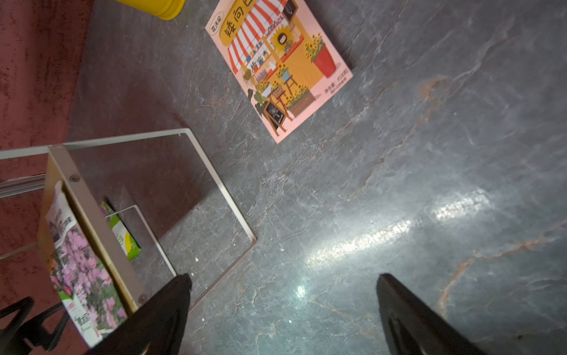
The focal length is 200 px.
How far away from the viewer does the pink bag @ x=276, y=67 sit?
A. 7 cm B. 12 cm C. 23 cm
C
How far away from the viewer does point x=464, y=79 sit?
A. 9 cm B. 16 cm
B
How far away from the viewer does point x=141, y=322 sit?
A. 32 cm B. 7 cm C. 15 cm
B
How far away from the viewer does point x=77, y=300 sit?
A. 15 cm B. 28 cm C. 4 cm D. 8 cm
B
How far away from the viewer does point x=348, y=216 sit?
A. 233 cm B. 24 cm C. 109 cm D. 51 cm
B
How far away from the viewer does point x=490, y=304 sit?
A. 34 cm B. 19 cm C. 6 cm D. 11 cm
B
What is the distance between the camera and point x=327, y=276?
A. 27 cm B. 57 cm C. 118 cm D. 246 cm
A
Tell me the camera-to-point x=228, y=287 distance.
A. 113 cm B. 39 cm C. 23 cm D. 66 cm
B
